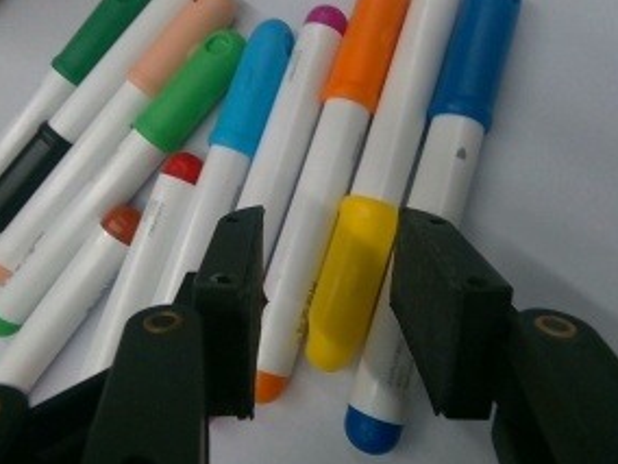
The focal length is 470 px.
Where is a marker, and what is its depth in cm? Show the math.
Position in the image: (368, 46)
Edges: (300, 177), (344, 191)
Apparent span = sqrt((344 - 300)^2 + (191 - 177)^2) = 46 px
Actual span: about 1.3 cm
Depth = focal length * actual span / apparent span = 470 * 1.3 / 46 = 13.3 cm
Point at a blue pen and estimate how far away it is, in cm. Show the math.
Position in the image: (236, 133)
Edges: (208, 159), (247, 173)
Apparent span = sqrt((247 - 208)^2 + (173 - 159)^2) = 41 px
Actual span: about 1.3 cm
Depth = focal length * actual span / apparent span = 470 * 1.3 / 41 = 14.9 cm
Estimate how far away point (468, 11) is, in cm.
13.5
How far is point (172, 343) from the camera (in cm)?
6.4
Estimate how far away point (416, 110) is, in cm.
13.4
